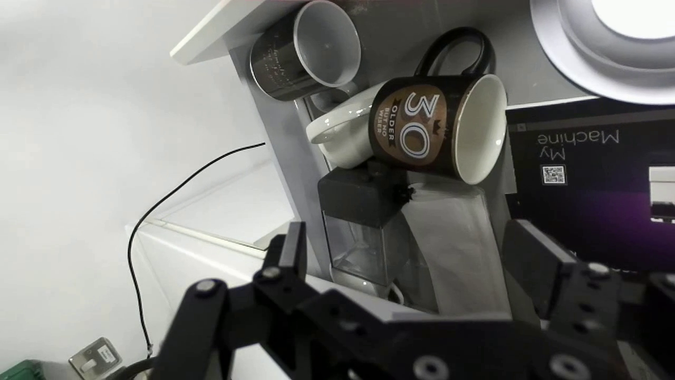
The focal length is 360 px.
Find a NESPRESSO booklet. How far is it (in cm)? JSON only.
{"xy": [594, 145], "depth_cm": 28.2}
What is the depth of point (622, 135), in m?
0.267
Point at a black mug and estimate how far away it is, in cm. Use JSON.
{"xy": [306, 51], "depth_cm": 37.0}
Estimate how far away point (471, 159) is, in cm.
30.7
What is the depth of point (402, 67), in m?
0.378
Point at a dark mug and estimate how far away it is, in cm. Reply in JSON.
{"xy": [436, 123], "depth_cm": 27.9}
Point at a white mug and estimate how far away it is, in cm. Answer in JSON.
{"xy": [338, 131], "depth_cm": 38.7}
